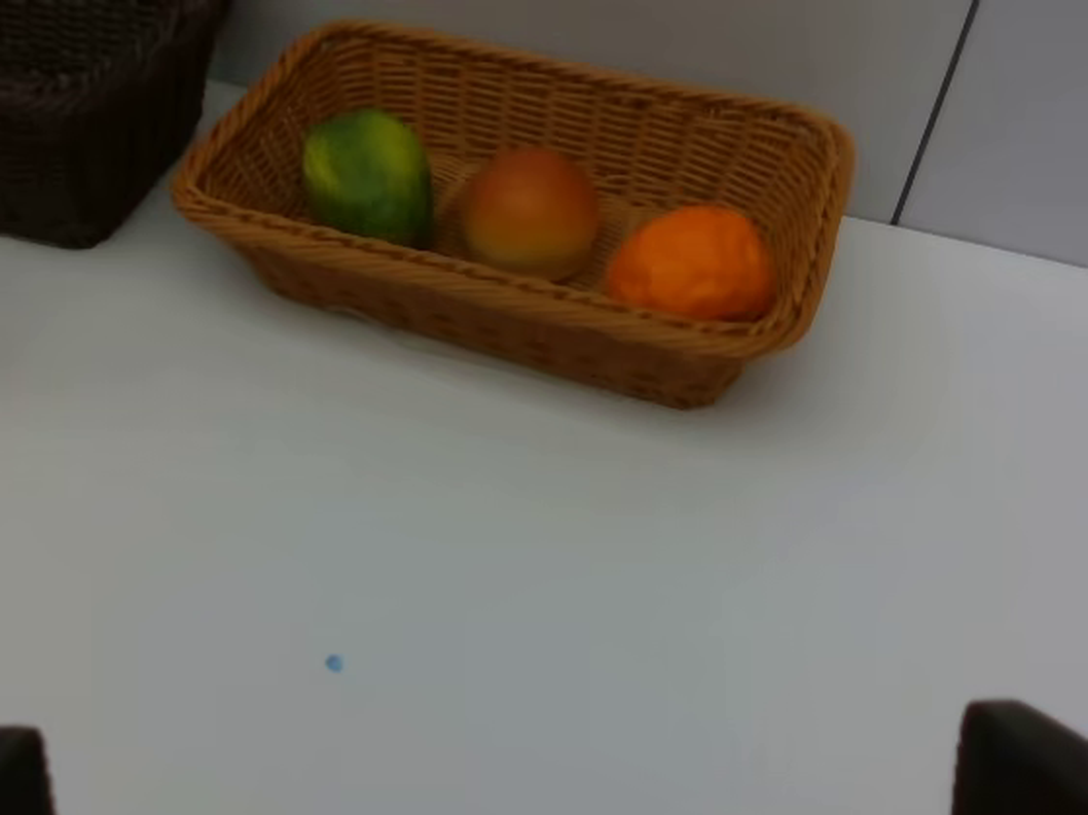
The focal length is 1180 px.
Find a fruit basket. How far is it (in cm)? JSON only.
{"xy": [656, 144], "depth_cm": 59.1}
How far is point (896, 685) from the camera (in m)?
0.44
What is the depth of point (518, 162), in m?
0.56
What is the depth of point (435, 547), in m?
0.47
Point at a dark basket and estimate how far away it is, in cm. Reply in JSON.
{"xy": [22, 117], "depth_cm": 50.7}
